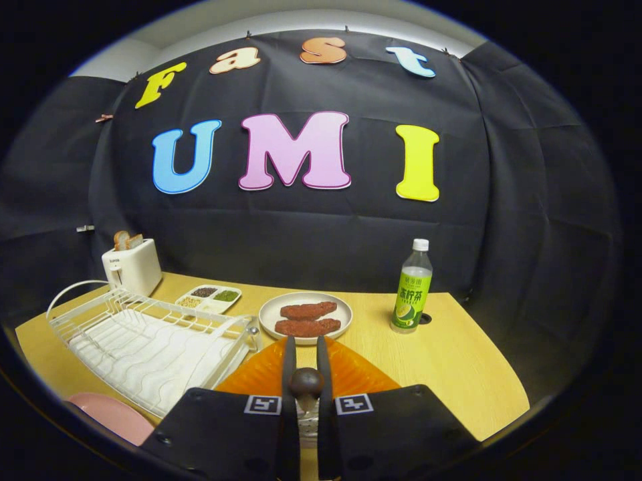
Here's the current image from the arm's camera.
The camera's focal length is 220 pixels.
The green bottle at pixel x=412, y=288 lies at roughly 37cm from the camera.
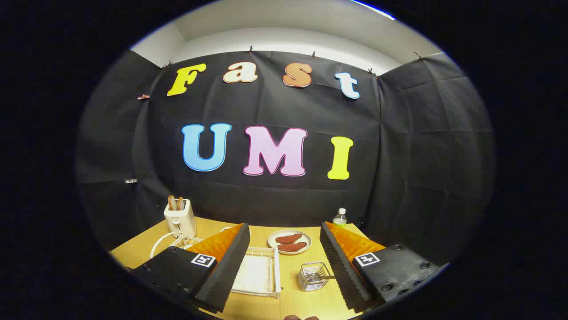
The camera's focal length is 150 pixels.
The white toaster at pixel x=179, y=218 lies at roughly 46cm from the camera.
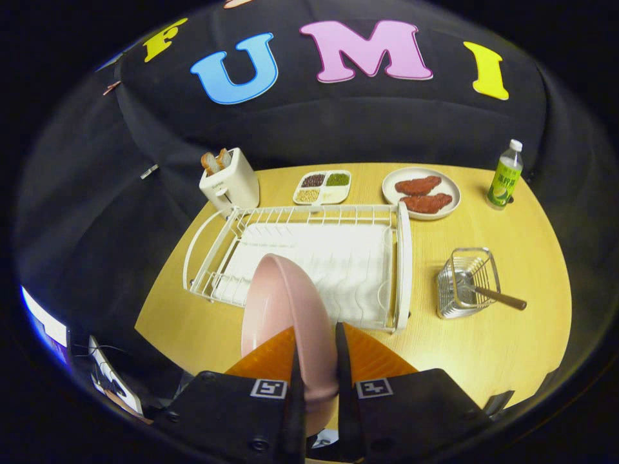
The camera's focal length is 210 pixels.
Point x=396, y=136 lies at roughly 59cm from the camera.
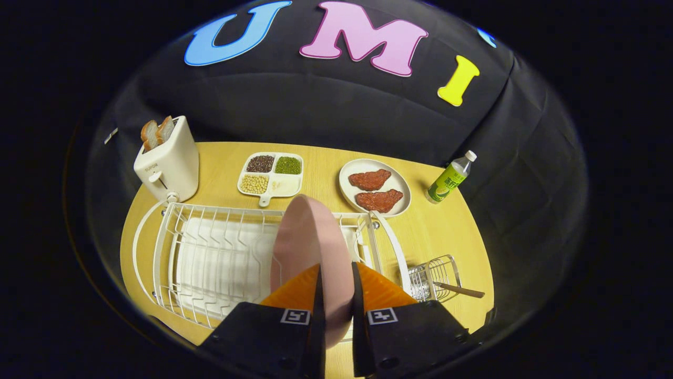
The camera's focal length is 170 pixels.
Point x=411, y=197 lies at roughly 49cm from the camera.
